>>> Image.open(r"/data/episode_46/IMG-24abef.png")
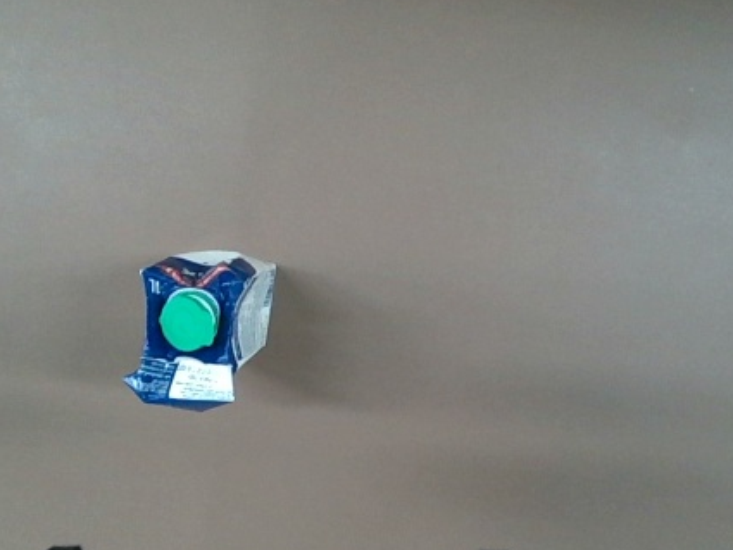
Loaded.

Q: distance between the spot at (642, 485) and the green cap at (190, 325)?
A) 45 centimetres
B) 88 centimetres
A

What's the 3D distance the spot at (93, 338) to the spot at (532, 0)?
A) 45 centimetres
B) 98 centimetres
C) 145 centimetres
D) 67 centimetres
A

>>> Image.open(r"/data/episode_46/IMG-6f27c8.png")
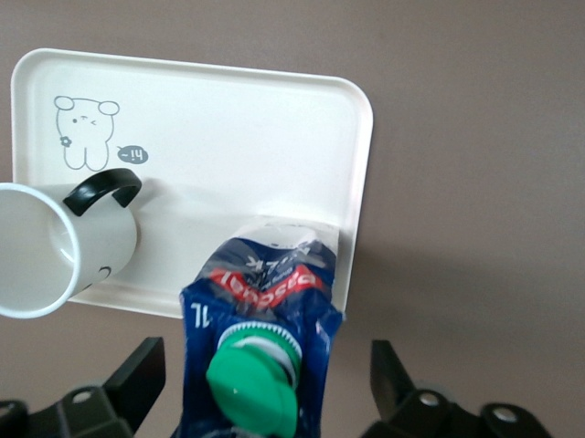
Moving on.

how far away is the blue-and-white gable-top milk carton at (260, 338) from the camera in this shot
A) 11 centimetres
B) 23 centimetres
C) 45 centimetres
A

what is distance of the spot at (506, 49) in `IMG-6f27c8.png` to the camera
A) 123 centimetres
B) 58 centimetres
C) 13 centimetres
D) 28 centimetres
D

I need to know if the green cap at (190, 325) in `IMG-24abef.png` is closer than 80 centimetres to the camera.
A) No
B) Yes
B

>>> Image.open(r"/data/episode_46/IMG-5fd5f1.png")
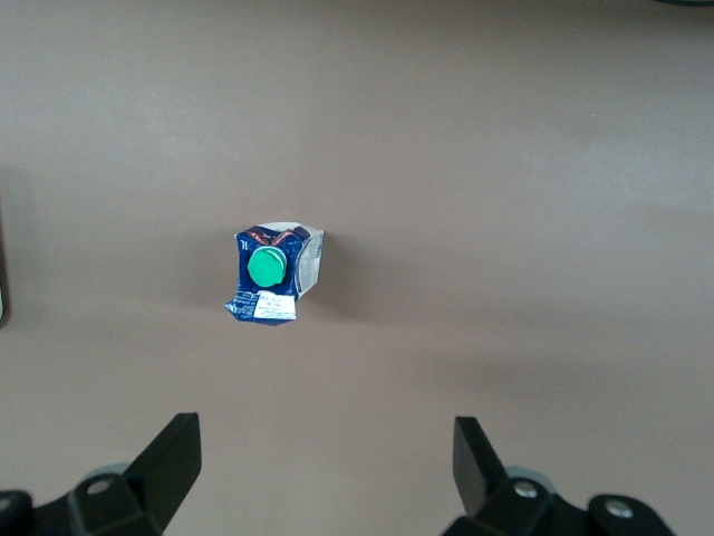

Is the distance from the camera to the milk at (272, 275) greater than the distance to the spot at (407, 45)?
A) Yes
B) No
B

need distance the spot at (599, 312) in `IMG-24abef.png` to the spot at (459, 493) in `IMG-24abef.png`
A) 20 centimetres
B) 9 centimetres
A

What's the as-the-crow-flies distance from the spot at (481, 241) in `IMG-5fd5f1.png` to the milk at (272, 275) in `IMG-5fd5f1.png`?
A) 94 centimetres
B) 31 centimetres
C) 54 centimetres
B

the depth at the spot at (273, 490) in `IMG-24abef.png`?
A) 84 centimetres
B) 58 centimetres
B

